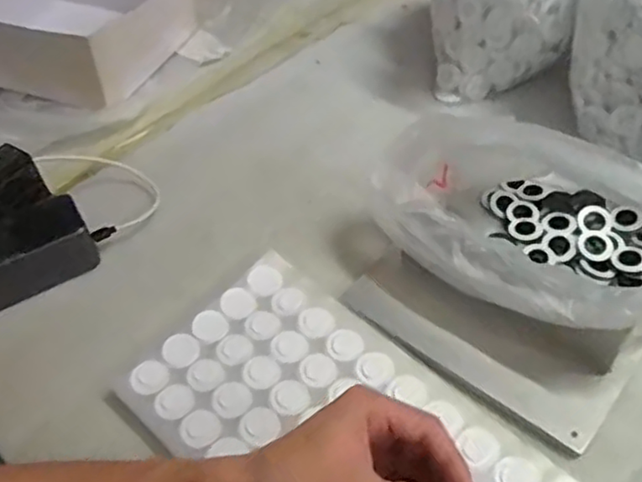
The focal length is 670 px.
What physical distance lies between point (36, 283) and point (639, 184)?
0.450 metres

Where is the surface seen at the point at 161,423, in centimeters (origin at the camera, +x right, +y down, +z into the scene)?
(-10.9, 12.4, 44.9)

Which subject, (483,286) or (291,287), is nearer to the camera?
(483,286)

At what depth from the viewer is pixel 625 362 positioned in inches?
18.84

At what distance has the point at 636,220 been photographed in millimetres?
556

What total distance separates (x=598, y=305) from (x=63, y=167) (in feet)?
1.552

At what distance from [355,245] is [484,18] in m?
0.264

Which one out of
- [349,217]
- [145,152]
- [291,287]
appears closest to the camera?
[291,287]

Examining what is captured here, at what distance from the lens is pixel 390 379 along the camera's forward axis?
0.467m

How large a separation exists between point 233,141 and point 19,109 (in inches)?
8.84

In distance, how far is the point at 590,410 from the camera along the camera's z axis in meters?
0.454

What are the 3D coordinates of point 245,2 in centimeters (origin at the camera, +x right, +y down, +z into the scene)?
(-9.2, -29.0, 80.7)

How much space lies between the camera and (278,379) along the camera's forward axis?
18.48 inches

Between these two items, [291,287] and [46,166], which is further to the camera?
[46,166]

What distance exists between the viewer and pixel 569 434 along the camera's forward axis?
0.445 meters

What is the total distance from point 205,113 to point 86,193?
15.3 centimetres

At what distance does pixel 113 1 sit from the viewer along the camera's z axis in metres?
0.789

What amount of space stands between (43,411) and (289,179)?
11.57 inches

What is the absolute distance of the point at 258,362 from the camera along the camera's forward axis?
47.8cm

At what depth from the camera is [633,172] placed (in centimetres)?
43.2

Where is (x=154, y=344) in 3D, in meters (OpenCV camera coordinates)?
(-0.127, 0.079, 0.504)

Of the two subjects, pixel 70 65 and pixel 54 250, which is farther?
pixel 70 65

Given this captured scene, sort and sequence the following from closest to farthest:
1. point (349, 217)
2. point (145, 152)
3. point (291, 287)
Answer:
point (291, 287) < point (349, 217) < point (145, 152)
